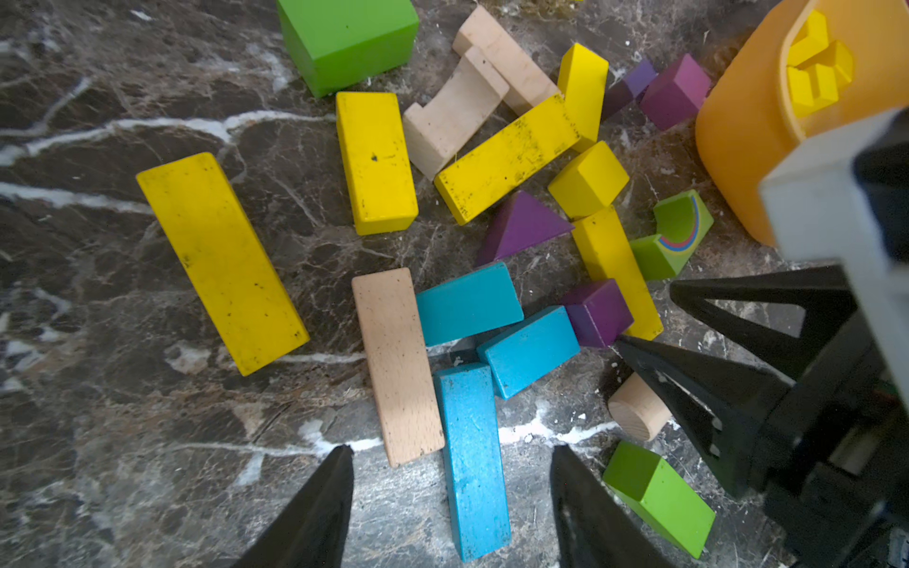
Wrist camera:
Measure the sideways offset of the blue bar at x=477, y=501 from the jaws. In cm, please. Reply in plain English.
The left/right displacement of the blue bar at x=477, y=501 relative to the tool tip is 1.4 centimetres right.
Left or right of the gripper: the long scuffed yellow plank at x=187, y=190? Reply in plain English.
To center on the long scuffed yellow plank at x=187, y=190, the arm must translate left.
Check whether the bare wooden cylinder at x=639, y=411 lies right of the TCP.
Yep.
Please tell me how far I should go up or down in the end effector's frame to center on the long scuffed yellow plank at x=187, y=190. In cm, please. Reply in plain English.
The TCP, moving up or down in the tool frame to center on the long scuffed yellow plank at x=187, y=190, needs to go 6.0 centimetres up.
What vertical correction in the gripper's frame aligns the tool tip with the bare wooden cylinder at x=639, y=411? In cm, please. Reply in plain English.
The up/down move of the end effector in its own frame that lines it up with the bare wooden cylinder at x=639, y=411 is 6.3 centimetres down.
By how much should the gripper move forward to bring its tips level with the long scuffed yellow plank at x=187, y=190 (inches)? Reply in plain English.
To be level with the long scuffed yellow plank at x=187, y=190, the gripper must still advance 3.0 inches.
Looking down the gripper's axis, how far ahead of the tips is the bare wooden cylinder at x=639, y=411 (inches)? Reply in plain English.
Along the tool axis, the bare wooden cylinder at x=639, y=411 sits beyond the tool tip by 3.0 inches.
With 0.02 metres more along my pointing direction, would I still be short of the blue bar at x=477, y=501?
Yep.
